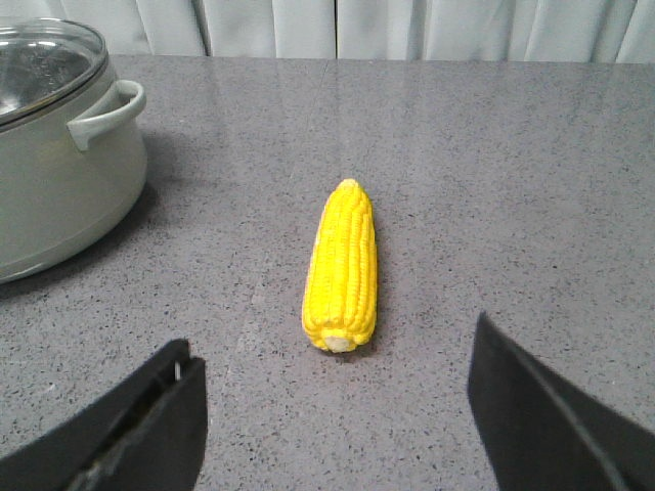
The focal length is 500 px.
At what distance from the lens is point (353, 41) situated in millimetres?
731

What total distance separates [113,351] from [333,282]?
0.546ft

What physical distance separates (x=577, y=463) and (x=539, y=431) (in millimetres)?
13

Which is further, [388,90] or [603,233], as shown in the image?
[388,90]

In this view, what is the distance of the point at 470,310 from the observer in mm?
379

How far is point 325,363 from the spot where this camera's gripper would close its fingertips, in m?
0.238

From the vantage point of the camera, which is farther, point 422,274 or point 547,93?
point 547,93

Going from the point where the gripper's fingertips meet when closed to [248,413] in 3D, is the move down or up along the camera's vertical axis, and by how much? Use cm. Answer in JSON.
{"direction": "down", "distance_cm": 8.2}

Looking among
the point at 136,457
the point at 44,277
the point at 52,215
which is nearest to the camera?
the point at 136,457

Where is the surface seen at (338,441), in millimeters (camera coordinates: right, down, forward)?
(8, 125, 306)

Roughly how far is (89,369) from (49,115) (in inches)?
7.06

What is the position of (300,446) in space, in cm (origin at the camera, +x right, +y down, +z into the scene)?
(-1.4, 12.8, 30.4)

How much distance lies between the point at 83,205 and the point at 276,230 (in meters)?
0.159

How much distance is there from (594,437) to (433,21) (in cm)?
71.4

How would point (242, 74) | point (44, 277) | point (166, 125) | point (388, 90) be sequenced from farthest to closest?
point (242, 74), point (388, 90), point (166, 125), point (44, 277)

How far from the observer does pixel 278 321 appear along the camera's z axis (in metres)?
0.377

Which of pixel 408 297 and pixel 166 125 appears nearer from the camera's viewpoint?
pixel 408 297

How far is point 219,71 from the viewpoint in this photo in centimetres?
72.9

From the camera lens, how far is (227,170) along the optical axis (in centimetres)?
53.5

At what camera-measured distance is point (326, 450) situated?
0.302 meters

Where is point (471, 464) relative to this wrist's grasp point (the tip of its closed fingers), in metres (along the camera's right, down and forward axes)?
(0.082, 0.101, 0.176)

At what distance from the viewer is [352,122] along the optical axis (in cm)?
60.5

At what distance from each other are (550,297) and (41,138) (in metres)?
0.388

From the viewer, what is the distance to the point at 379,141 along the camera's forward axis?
1.864 ft

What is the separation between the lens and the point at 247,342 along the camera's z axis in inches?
14.34

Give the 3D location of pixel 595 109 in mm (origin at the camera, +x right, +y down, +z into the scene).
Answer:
(321, -147, 602)

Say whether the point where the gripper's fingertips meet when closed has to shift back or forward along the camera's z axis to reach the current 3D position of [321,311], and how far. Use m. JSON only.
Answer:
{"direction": "forward", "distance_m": 0.211}
